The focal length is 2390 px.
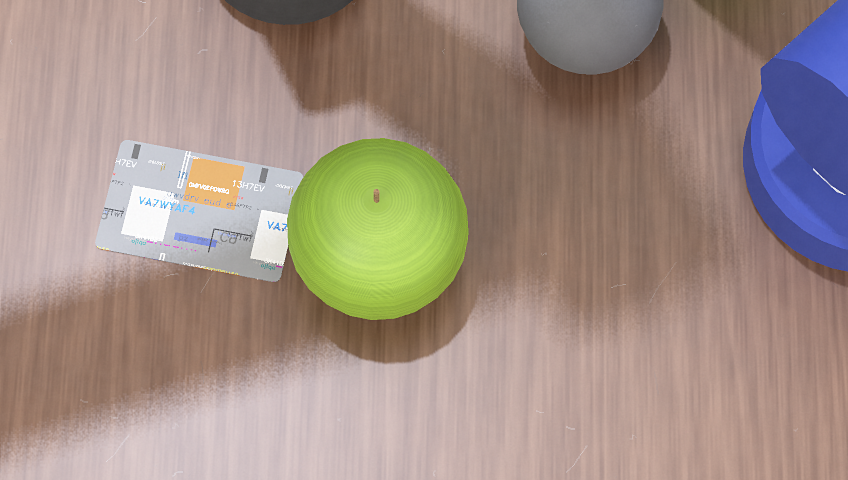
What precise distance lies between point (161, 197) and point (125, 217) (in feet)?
0.061

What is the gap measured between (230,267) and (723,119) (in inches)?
9.34

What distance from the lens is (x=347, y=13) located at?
1.121m

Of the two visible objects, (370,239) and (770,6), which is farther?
(770,6)

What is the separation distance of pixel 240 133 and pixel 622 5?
0.186 metres

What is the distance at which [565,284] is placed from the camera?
1077mm

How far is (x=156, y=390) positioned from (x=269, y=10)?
0.184 metres

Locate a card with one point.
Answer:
(198, 210)

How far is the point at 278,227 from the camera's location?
108.5 centimetres

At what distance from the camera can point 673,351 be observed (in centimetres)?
106.7

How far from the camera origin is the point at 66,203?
3.572 feet

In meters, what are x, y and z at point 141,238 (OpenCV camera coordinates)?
(-0.128, -0.001, 1.082)

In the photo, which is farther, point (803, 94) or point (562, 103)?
point (562, 103)

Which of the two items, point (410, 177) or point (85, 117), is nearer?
point (410, 177)

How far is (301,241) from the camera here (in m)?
1.025

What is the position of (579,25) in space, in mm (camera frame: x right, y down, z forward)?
(69, -95, 1058)

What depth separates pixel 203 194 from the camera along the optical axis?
1.090 meters

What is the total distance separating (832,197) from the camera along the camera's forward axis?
1.055 metres
